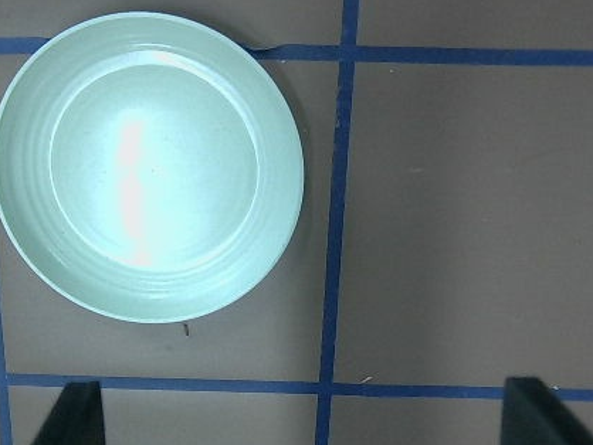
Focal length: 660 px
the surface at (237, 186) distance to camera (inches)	17
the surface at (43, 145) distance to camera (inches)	16
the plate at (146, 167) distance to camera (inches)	17
